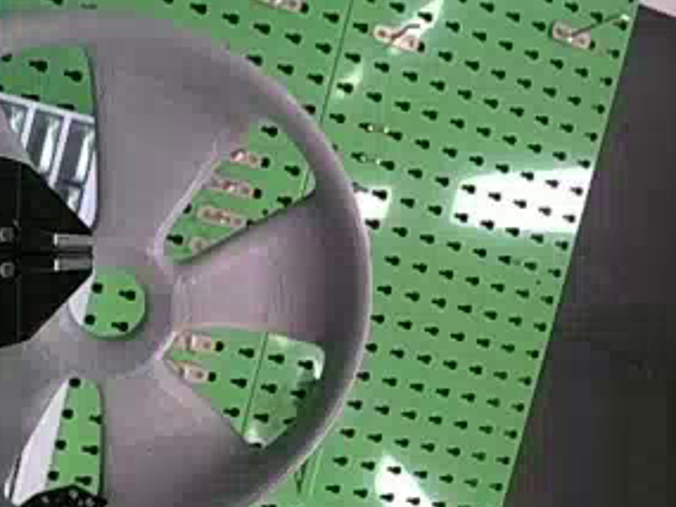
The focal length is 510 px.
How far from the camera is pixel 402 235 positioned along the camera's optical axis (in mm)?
870

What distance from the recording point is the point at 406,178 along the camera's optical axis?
0.853 metres

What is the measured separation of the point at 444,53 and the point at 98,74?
73.0cm

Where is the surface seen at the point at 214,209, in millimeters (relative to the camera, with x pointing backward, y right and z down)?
(-779, -192, -68)

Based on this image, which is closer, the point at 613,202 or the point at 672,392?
the point at 613,202

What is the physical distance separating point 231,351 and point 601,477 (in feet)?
2.657

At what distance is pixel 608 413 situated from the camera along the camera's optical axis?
106.8 centimetres

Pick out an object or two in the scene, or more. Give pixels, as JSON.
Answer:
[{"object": "wheel", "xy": [160, 306]}]

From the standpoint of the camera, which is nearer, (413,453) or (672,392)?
(413,453)

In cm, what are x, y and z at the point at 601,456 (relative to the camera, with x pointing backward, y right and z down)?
(-107.4, 52.8, 40.9)

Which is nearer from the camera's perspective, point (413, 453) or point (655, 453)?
point (413, 453)

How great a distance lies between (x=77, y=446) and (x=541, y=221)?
33.45 inches

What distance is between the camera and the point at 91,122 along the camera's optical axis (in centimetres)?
58.9

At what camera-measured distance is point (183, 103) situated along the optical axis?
0.788ft

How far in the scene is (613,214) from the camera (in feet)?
3.349

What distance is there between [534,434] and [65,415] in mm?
853

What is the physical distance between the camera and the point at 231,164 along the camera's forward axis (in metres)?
0.781

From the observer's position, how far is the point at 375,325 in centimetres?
86.4
